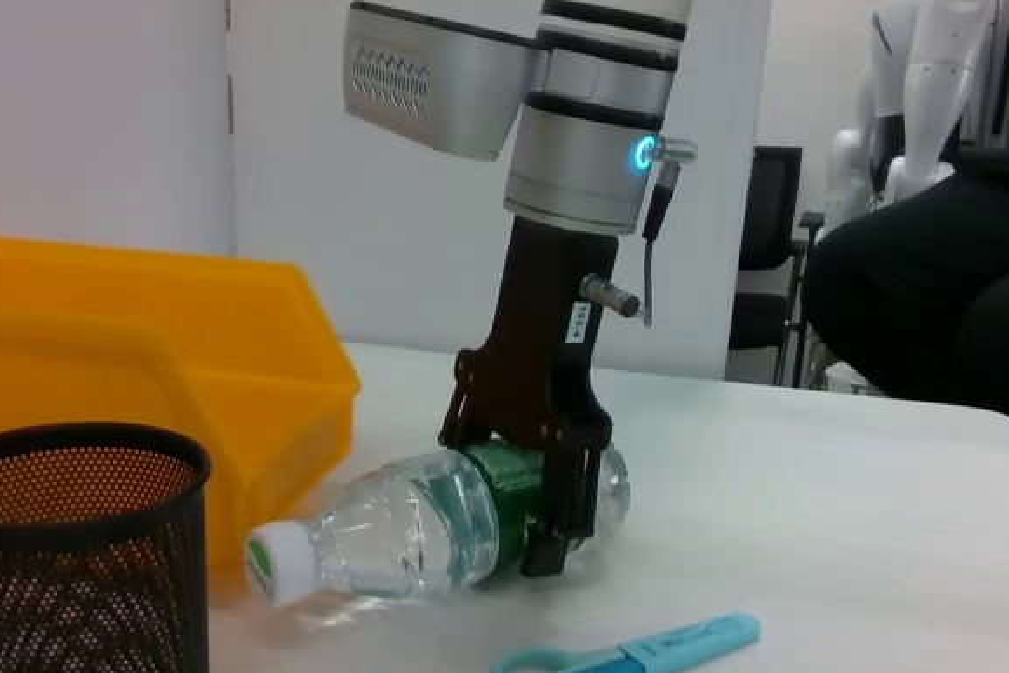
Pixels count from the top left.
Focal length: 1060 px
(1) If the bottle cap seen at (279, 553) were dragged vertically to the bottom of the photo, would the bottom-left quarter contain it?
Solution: yes
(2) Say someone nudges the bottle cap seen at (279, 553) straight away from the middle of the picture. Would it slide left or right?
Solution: left
